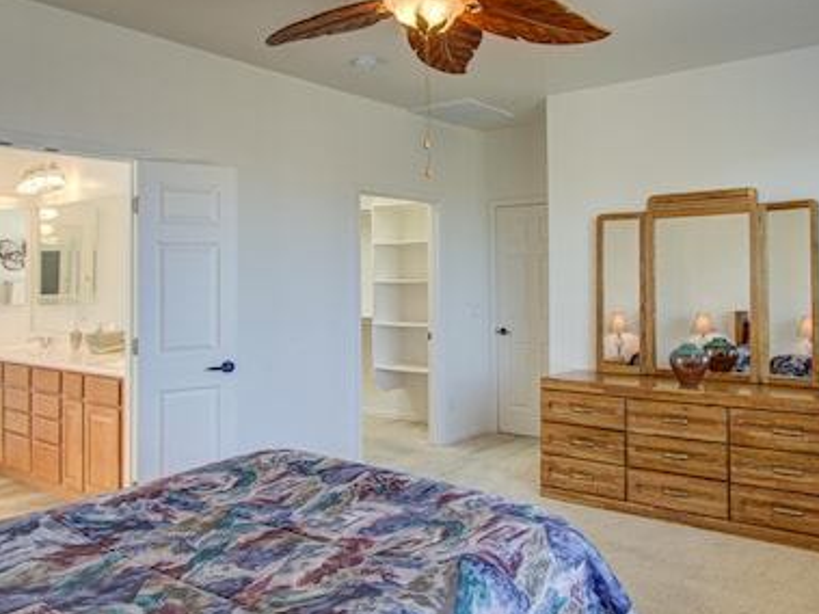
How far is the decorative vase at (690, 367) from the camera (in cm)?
401.2
